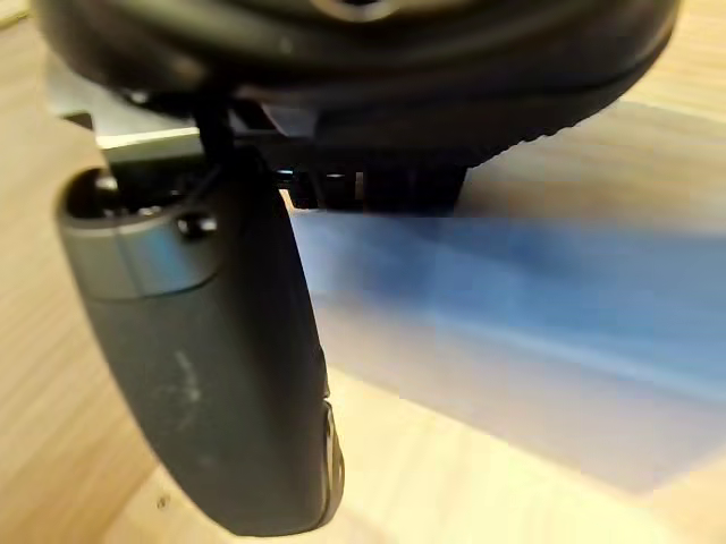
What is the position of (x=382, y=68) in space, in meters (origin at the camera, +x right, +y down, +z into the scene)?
(0.002, -0.026, 0.044)

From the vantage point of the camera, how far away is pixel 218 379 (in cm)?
5.4

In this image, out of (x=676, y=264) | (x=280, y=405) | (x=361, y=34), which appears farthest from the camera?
(x=676, y=264)

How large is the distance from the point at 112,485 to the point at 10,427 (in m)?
0.122

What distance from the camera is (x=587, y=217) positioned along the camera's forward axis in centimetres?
13.0

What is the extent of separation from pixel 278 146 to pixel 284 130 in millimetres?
12

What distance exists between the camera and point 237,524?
7.4 cm

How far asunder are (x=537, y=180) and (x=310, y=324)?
0.363 ft

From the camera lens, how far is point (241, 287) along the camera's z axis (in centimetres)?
5.2

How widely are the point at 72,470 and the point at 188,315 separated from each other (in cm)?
32.1

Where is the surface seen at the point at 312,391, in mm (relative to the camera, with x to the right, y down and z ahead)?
(-12, 24, 70)

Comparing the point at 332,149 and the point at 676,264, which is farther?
the point at 676,264

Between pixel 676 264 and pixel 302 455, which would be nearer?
pixel 302 455

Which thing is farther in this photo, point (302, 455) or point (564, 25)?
point (302, 455)

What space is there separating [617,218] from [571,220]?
0.016 m

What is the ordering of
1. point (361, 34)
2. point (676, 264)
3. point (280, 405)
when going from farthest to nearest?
point (676, 264) → point (280, 405) → point (361, 34)

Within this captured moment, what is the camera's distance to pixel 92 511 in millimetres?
284

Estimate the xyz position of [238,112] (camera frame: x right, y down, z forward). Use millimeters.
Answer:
(-20, -25, 54)

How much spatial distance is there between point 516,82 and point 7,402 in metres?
0.303

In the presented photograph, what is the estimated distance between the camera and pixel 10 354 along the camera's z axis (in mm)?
194

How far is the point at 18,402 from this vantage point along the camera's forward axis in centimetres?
20.7

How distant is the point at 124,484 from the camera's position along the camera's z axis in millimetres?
304

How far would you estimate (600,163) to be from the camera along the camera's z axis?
0.135m
